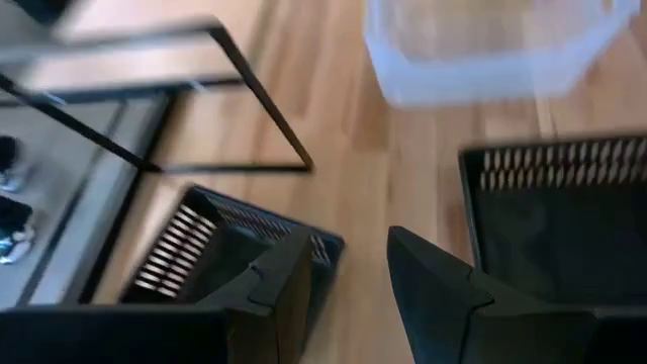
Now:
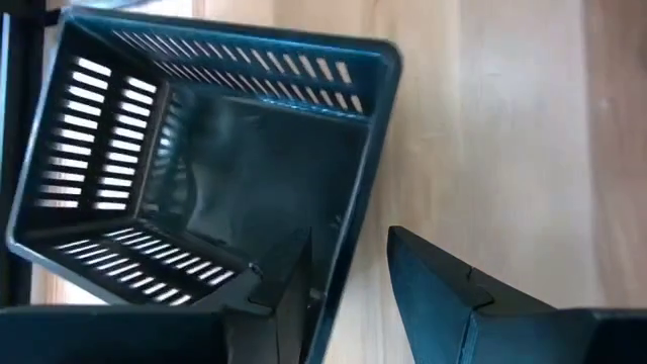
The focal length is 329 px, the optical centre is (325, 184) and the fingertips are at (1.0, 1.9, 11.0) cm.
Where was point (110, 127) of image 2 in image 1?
[185, 244]
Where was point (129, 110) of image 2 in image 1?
[198, 236]
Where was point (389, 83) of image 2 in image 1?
[337, 256]
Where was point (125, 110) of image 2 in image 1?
[196, 236]
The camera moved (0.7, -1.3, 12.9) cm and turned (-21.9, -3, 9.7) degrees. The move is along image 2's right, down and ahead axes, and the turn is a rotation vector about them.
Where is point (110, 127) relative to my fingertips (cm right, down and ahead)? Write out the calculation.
Match in image 1: (185, 244)
Lens distortion: small
Without the rotation = (185, 244) rotated by (21.9, 3, -9.7) degrees = (207, 138)
Parallax in x = 207 - 110 = 97 px
Pixels from centre = 207 - 325 = -118 px
Depth = (focal length · move right - pixels from centre · move ahead) / parallax = (329 · 0.7 - (-118) · 12.9) / 97 = (230.3 - (-1522.2)) / 97 = 1752.5 / 97 = 18.1 cm
Right of the camera ≈ -12.0 cm
Down from the camera ≈ -3.2 cm
From the fingertips = (right, down, depth) - fingertips = (-12.0, -3.2, 18.1) - (1.0, 1.9, 11.0) = (-13.0, -5.1, 7.1) cm
Between the fingers? no
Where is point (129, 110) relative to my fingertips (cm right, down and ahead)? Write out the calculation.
Match in image 1: (198, 236)
Lens distortion: small
Without the rotation = (198, 236) rotated by (21.9, 3, -9.7) degrees = (217, 129)
Parallax in x = 217 - 129 = 88 px
Pixels from centre = 217 - 325 = -108 px
Depth = (focal length · move right - pixels from centre · move ahead) / parallax = (329 · 0.7 - (-108) · 12.9) / 88 = (230.3 - (-1393.2)) / 88 = 1623.5 / 88 = 18.4 cm
Right of the camera ≈ -11.1 cm
Down from the camera ≈ -4.2 cm
From the fingertips = (right, down, depth) - fingertips = (-11.1, -4.2, 18.4) - (1.0, 1.9, 11.0) = (-12.1, -6.1, 7.4) cm
Between the fingers? no
